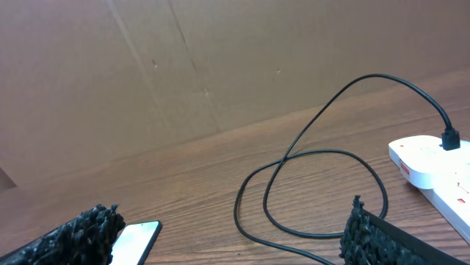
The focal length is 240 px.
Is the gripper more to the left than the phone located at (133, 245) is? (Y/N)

N.

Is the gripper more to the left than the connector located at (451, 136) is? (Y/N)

Y.

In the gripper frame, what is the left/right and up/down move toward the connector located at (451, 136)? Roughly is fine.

0.23 meters right / 0.04 meters down.

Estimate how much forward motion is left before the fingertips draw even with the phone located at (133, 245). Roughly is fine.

0.19 meters.

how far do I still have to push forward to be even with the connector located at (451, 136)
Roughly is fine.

0.16 meters.

